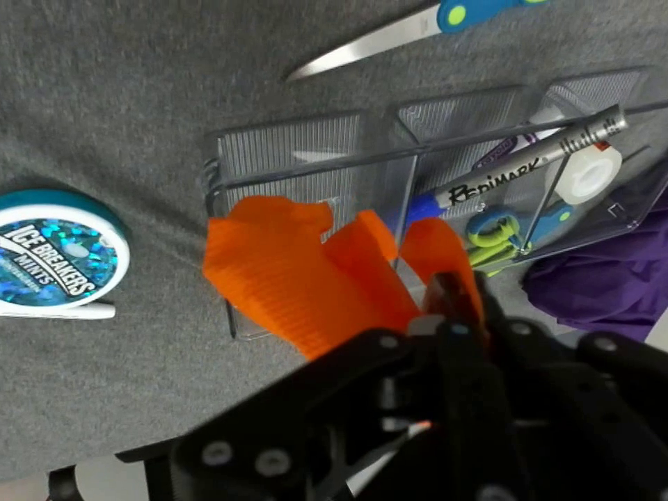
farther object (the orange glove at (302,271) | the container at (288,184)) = container
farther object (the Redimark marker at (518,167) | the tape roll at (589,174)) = tape roll
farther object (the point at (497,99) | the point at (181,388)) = point at (181,388)
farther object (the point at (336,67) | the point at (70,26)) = point at (336,67)
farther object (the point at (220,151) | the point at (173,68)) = point at (220,151)
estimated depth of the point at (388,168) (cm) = 32
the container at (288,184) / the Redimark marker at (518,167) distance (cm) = 14
